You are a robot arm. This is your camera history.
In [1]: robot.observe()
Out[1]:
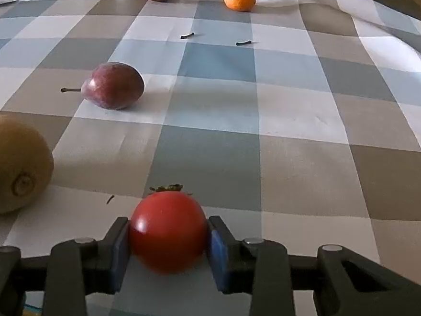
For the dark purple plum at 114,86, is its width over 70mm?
no
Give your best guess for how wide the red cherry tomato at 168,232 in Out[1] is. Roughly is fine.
31mm
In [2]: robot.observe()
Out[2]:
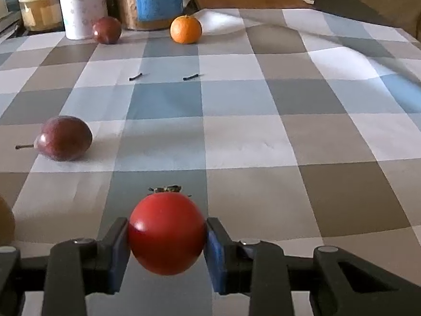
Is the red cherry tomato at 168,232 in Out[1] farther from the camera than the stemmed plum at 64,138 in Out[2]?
no
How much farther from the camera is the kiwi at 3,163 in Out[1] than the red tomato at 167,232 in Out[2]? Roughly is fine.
35mm
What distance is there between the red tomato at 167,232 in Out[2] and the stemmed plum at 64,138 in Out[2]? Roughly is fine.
144mm
